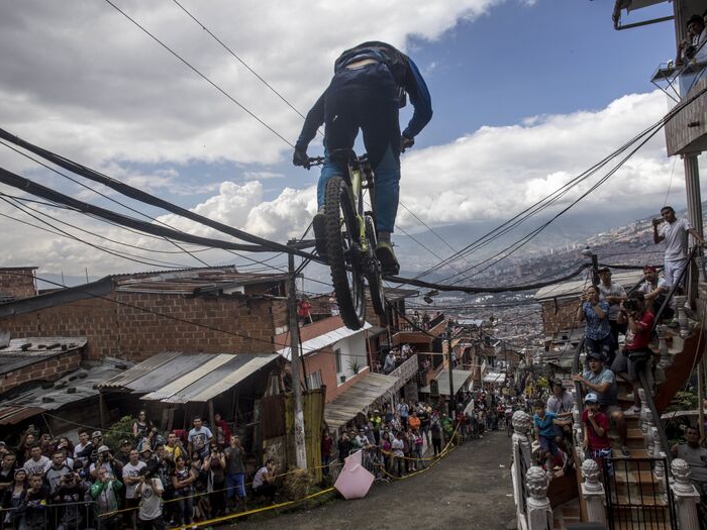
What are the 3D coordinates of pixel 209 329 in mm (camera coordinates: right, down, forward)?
(-4577, 2052, 16444)

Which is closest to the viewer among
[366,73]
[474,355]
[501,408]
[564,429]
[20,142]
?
[20,142]

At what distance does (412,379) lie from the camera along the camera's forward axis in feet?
101

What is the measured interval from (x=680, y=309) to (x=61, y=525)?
34.5 ft

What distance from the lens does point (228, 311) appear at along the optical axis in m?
16.3

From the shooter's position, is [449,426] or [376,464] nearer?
[376,464]

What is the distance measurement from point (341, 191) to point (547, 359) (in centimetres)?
1508

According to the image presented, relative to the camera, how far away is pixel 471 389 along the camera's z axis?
135 ft

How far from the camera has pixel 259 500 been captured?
11208mm

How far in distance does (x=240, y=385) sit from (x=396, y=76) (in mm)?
11554

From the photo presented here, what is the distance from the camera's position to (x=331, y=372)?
66.0 ft

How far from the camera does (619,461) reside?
741cm

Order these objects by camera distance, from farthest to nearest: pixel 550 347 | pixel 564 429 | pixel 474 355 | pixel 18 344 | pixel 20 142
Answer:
pixel 474 355, pixel 550 347, pixel 18 344, pixel 564 429, pixel 20 142

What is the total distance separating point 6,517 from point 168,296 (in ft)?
32.2

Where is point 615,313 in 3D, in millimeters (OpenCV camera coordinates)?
(4802, 887, 9494)

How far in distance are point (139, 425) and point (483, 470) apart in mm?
9082

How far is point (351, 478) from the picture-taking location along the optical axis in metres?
11.9

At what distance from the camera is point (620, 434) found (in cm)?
768

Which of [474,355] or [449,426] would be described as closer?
[449,426]

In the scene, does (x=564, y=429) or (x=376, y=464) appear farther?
(x=376, y=464)

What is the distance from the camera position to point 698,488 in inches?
291

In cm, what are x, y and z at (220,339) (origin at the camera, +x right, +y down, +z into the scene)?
(-420, 236, 1634)

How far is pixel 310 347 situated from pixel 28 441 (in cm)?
931
